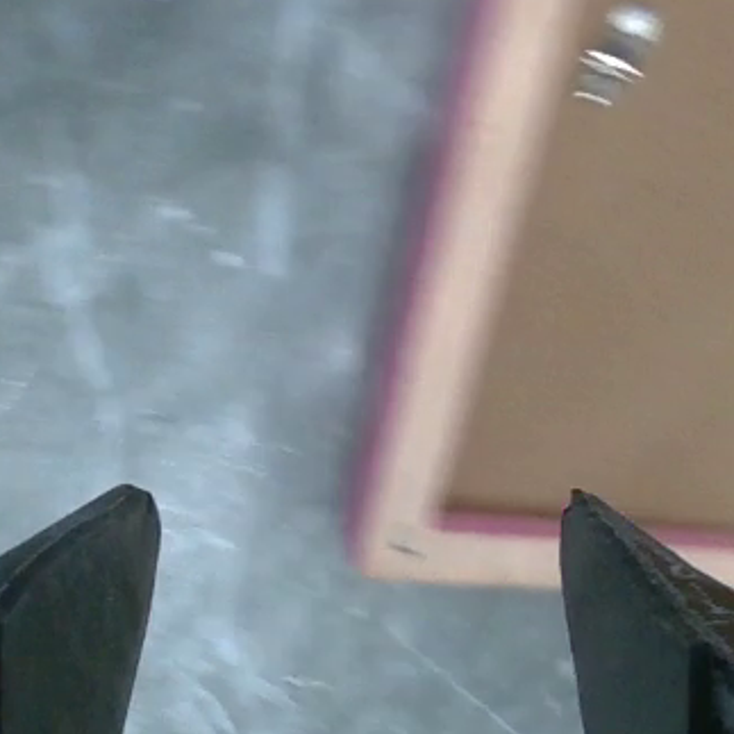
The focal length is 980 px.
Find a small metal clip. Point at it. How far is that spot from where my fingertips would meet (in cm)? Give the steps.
Where the fingertips would meet: pixel (354, 505), depth ≈ 14.9 cm
Small metal clip: pixel (614, 60), depth ≈ 22.2 cm
Ahead = object depth - fingertip depth = 22.2 - 14.9 = 7.3 cm
Right of the fingertips ≈ 5.6 cm
Down from the fingertips ≈ -9.2 cm
Straight-line distance = √(ahead² + right² + down²) = √(7.3² + 5.6² + (-9.2)²) = 13.0 cm
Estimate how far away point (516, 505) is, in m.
0.260
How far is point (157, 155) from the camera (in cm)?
20.8
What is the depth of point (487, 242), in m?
0.224
